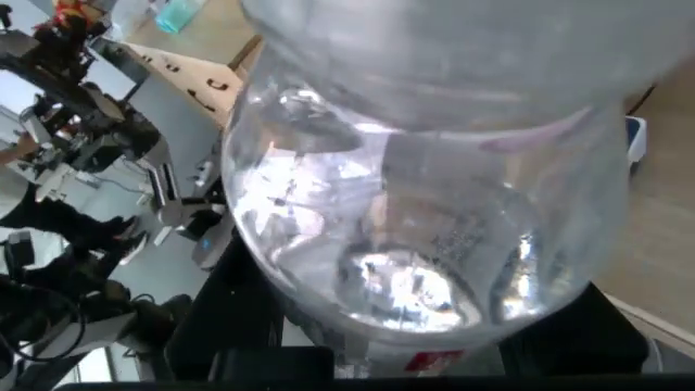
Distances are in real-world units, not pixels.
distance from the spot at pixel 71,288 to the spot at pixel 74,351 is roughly 4.1 in
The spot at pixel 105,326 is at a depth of 23.9 in.
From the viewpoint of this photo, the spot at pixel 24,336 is 21.1 in away.
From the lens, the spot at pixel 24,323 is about 21.0 in away.
